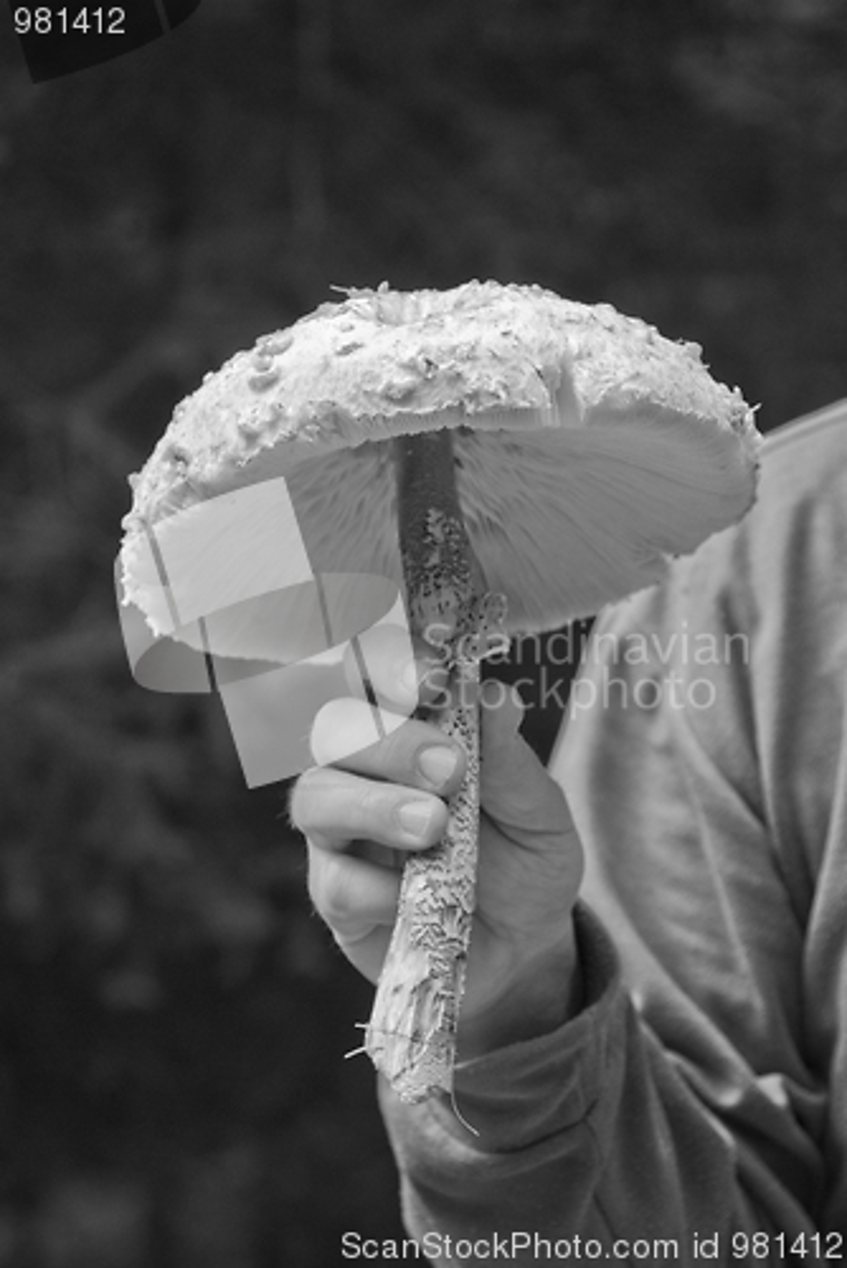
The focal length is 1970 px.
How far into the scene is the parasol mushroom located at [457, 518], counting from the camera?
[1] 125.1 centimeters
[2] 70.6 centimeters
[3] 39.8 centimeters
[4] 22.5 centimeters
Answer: 2
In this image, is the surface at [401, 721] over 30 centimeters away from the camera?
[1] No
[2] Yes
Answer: 2
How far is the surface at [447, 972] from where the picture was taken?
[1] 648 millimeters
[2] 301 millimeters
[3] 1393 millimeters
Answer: 1
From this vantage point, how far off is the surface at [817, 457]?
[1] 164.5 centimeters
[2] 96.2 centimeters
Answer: 2
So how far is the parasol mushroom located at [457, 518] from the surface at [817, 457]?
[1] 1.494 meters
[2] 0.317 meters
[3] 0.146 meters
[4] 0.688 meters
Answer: 2
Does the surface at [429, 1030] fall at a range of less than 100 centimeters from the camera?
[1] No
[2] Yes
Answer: 2
